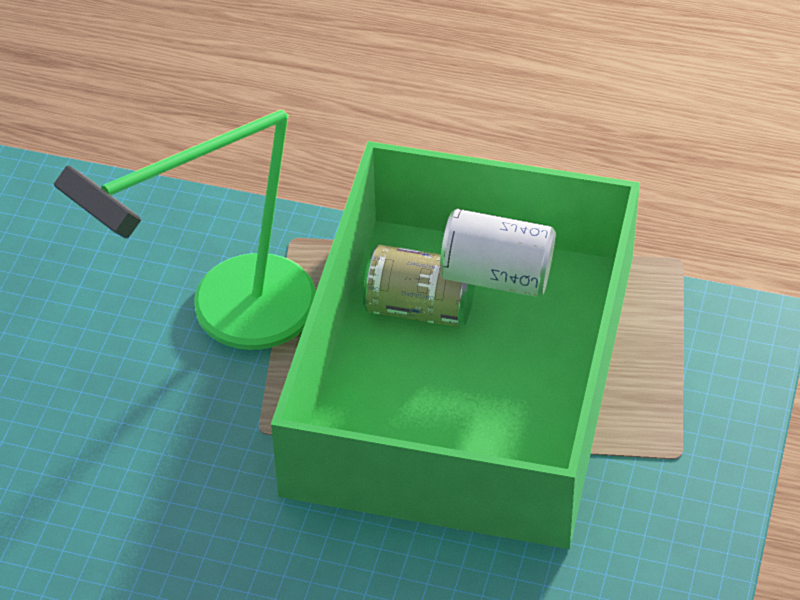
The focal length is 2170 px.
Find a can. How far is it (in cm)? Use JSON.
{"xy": [414, 288], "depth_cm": 229.5}
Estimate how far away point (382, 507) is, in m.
2.17
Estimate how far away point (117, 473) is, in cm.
222.6
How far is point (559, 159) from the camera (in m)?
3.73
